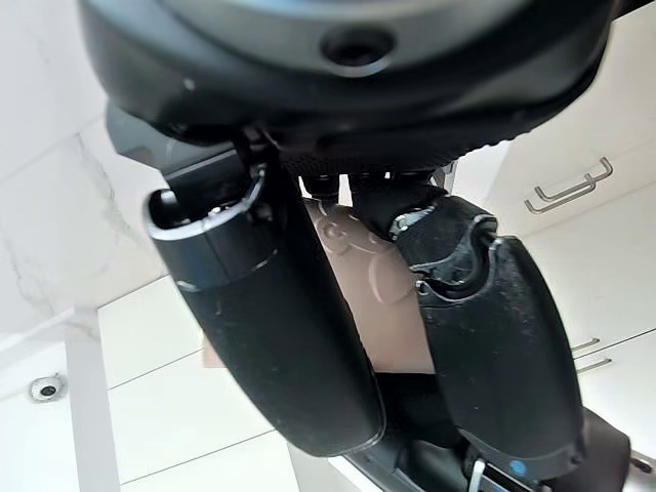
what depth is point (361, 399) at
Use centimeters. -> approximately 8.9 cm
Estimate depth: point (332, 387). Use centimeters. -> approximately 8.3 cm
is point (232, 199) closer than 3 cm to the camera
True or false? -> false
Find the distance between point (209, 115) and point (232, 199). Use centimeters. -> approximately 1.6 cm
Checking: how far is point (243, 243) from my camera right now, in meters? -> approximately 0.063 m
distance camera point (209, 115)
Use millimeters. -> approximately 53 mm
